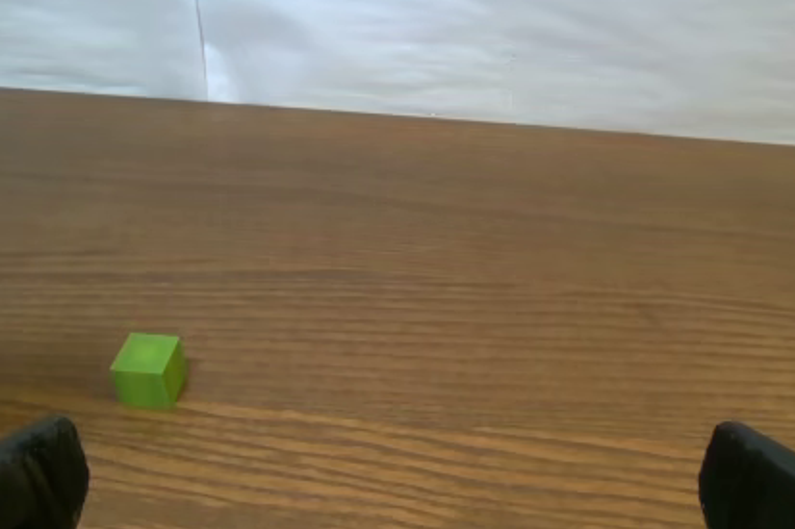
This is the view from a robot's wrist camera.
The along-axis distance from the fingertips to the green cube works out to 17 cm.
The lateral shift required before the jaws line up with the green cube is 12 cm to the left.
